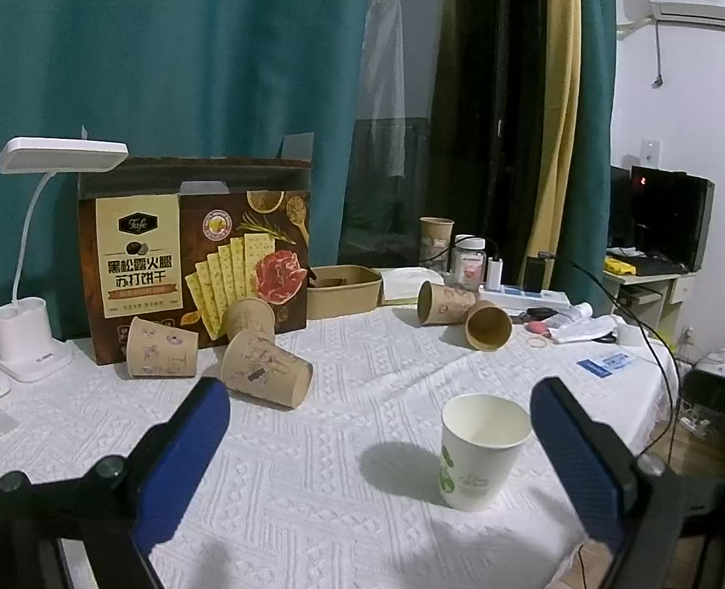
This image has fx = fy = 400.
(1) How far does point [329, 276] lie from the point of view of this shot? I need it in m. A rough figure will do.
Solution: 0.78
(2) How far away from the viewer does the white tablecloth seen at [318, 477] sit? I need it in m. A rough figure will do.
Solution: 0.33
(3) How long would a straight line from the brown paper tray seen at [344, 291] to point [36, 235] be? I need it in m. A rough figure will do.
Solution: 0.52
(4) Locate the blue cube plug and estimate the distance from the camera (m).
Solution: No blue cube plug visible.
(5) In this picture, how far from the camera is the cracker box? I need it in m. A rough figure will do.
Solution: 0.51
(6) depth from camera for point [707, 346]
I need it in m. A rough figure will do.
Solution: 1.59
